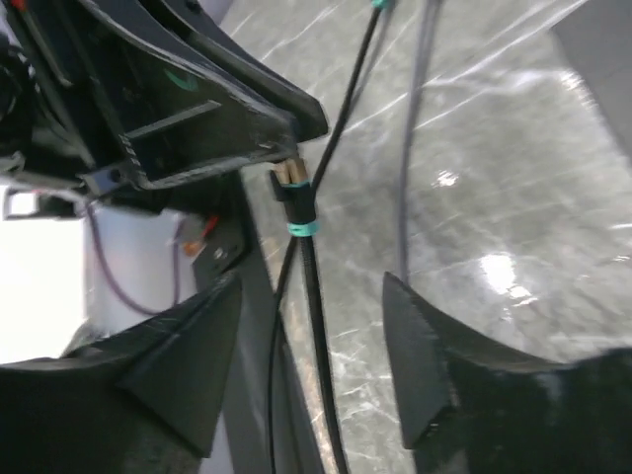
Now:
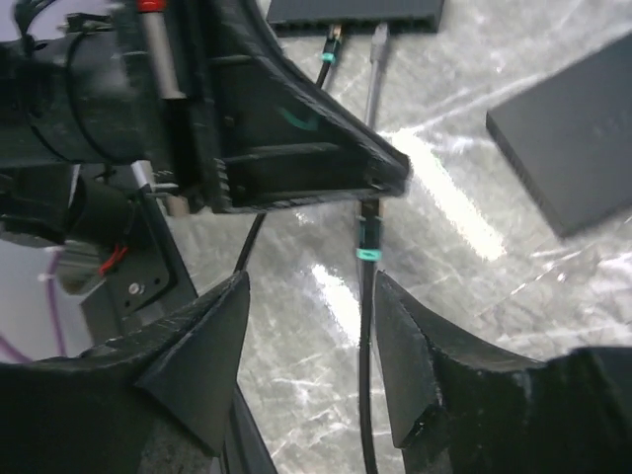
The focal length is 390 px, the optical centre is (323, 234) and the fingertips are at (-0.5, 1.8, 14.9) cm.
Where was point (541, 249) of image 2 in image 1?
[627, 219]
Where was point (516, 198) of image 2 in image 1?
[596, 149]
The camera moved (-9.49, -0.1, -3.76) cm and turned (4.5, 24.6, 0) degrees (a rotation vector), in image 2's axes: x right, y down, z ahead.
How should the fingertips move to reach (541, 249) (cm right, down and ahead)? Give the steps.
In image 1: (627, 219)
Lens distortion: small
With the camera's turn undone = (627, 219) rotated by (-4.5, -24.6, 0) degrees = (415, 250)
Shift in x = 415 - 541 = -126 px
Pixels from centre = 415 - 323 = 92 px
Depth = (focal length * move right - pixels from centre * move ahead) / shift = (390 * (-9.49) - 92 * (-3.76)) / (-126) = (-3701.1 - (-345.92)) / (-126) = -3355.18 / (-126) = 26.6 cm
Right of the camera = (x - centre x) * depth / focal length = (541 - 323) * 26.6 / 390 = 14.9 cm
Down from the camera = (y - centre y) * depth / focal length = (249 - 234) * 26.6 / 390 = 1.0 cm
From the fingertips = (right, down, depth) - fingertips = (14.9, 1.0, 26.6) - (-0.5, 1.8, 14.9) = (15.4, -0.8, 11.7) cm
If I closed now, would that point be between the fingertips? no
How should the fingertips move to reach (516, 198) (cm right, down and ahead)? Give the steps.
In image 1: (596, 149)
Lens distortion: small
With the camera's turn undone = (596, 149) rotated by (-4.5, -24.6, 0) degrees = (393, 192)
Shift in x = 393 - 516 = -123 px
Pixels from centre = 393 - 323 = 70 px
Depth = (focal length * move right - pixels from centre * move ahead) / shift = (390 * (-9.49) - 70 * (-3.76)) / (-123) = (-3701.1 - (-263.2)) / (-123) = -3437.9 / (-123) = 28.0 cm
Right of the camera = (x - centre x) * depth / focal length = (516 - 323) * 28.0 / 390 = 13.9 cm
Down from the camera = (y - centre y) * depth / focal length = (198 - 234) * 28.0 / 390 = -2.6 cm
From the fingertips = (right, down, depth) - fingertips = (13.9, -2.6, 28.0) - (-0.5, 1.8, 14.9) = (14.4, -4.4, 13.1) cm
If I closed now, would that point be between the fingertips? no
